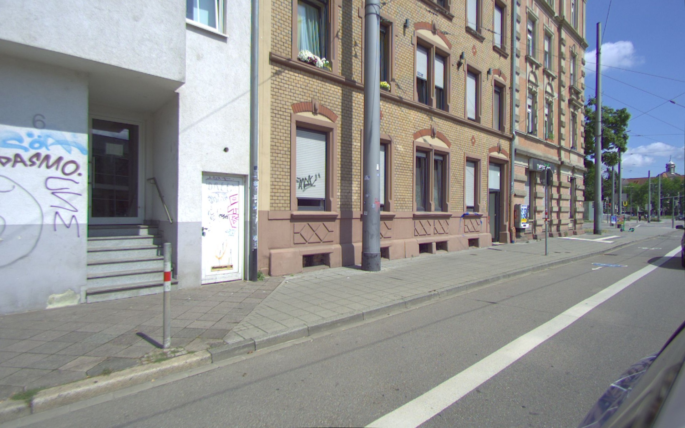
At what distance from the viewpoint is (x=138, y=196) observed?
7.61 metres

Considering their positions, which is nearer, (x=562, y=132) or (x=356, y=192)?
(x=356, y=192)

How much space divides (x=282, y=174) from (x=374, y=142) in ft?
7.58

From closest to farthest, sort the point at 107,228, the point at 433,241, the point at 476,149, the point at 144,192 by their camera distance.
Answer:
the point at 107,228, the point at 144,192, the point at 433,241, the point at 476,149

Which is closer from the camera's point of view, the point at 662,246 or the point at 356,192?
the point at 356,192

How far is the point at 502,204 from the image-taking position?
1548 centimetres

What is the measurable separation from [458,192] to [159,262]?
387 inches

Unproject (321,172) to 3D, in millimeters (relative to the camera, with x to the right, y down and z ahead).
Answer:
(-398, -892, 8733)

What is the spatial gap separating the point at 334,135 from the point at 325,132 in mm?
273

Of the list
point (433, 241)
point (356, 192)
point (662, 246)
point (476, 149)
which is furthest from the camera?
point (662, 246)

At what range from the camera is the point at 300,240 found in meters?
8.09

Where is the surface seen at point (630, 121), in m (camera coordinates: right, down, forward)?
(23.29, -6.79, 28.22)

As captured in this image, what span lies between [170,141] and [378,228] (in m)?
5.25

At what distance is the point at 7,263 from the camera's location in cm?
484

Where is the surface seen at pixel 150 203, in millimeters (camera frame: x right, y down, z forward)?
(-4081, -140, 7691)

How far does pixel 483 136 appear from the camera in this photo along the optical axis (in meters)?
13.8

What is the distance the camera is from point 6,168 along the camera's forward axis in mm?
4872

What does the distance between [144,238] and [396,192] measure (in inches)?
257

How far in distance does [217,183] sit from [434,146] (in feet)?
24.0

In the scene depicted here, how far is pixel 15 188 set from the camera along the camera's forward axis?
4926mm

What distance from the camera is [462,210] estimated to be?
12.8 m

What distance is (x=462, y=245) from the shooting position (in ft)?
41.4

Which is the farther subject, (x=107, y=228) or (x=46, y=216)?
(x=107, y=228)
